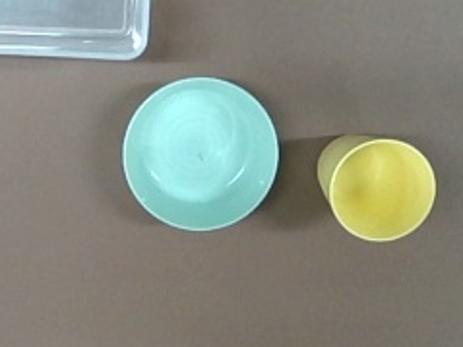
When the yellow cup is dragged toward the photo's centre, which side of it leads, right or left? left
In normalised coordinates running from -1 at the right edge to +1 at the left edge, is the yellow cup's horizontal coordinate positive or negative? negative
